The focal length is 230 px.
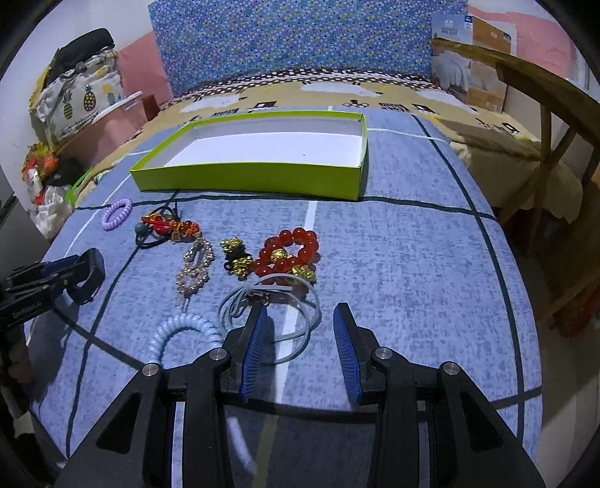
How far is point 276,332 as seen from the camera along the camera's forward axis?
0.412 ft

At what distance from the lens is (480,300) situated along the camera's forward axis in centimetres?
12.0

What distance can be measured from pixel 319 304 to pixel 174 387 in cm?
9.3

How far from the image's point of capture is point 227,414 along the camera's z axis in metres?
0.095

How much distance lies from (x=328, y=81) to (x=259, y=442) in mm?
1237

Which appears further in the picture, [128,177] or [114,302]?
[128,177]

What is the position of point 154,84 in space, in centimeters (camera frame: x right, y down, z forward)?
(-97.2, -113.2, 101.6)

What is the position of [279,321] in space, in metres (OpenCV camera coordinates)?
(-0.011, 0.040, 0.130)

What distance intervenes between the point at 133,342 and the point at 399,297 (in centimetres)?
18.1

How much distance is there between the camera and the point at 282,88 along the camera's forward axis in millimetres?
830

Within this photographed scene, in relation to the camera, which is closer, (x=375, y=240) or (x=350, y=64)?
(x=375, y=240)

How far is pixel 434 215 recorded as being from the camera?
0.563 feet

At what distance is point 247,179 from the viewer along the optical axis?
0.199 meters

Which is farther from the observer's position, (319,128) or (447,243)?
(319,128)

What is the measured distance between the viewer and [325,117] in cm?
27.0

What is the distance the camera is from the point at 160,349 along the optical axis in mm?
117

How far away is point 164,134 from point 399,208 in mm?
503
